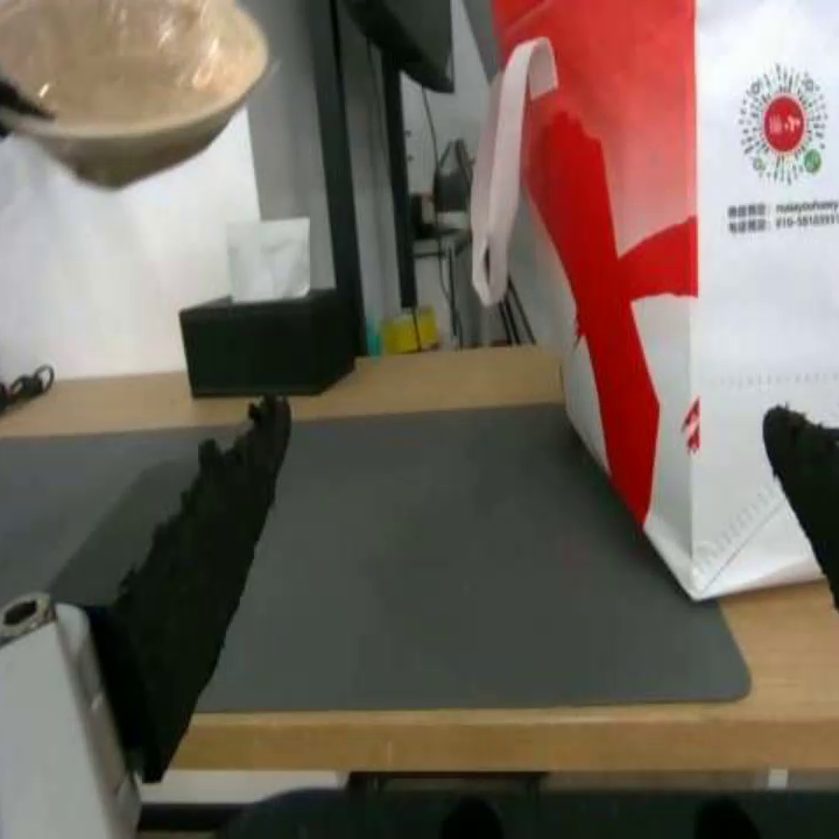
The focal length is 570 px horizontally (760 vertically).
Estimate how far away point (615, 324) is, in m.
0.34
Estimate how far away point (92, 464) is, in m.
0.61
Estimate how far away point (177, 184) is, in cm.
90.2
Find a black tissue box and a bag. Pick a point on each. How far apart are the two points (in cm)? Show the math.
Black tissue box: at (286, 347), depth ≈ 75.3 cm
Bag: at (770, 225), depth ≈ 29.5 cm
Difference in the image plane ≈ 40.9 cm
Depth difference = 75.3 − 29.5 = 45.8 cm
Distance = √(difference in the image plane² + depth difference²) = √(40.9² + 45.8²) = 61.4 cm
